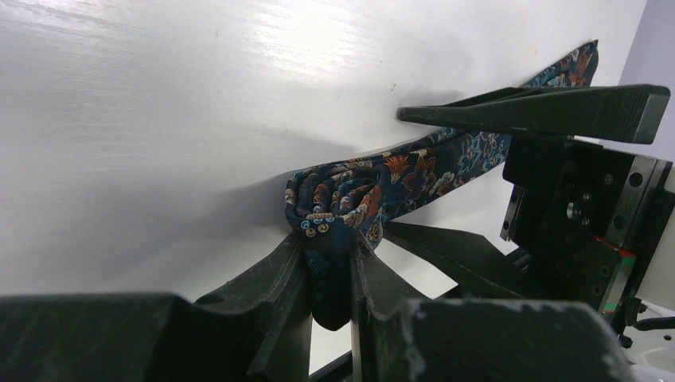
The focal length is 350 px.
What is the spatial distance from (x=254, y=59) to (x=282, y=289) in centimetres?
10.1

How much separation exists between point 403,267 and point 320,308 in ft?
0.58

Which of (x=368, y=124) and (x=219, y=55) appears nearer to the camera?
(x=219, y=55)

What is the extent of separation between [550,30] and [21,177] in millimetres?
417

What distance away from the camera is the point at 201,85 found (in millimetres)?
131

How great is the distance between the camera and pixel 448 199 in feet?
0.98

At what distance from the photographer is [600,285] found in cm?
15.6

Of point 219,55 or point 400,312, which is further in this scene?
point 219,55

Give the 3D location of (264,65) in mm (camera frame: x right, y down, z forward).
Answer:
(-33, -55, 146)

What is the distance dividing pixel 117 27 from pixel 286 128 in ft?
0.24

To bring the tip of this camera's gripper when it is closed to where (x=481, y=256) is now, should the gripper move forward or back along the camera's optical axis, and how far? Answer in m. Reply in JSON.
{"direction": "forward", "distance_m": 0.054}

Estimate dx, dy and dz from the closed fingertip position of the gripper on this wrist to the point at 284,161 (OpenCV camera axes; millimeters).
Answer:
(-23, -33, 19)

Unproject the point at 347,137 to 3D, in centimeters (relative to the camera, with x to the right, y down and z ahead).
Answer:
(0.3, -3.2, 19.3)

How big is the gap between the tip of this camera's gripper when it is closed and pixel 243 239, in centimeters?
4.5

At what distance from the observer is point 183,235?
0.472 ft

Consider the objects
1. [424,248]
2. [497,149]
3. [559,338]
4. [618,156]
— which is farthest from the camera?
[497,149]

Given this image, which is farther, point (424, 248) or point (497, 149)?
point (497, 149)

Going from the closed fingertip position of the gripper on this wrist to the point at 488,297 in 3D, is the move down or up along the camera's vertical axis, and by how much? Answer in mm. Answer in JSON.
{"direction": "down", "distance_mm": 39}

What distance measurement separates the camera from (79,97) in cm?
10.7

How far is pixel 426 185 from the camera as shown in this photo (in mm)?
234

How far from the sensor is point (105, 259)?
126 millimetres

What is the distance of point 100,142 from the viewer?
11.4cm

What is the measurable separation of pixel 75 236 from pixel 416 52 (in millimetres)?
195

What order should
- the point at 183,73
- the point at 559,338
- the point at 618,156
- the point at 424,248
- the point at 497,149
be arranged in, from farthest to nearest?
the point at 497,149 > the point at 424,248 > the point at 618,156 > the point at 183,73 > the point at 559,338

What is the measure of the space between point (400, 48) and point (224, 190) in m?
0.13

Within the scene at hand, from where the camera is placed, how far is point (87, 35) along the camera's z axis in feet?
0.34

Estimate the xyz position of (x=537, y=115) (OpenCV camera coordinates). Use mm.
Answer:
(96, -39, 169)
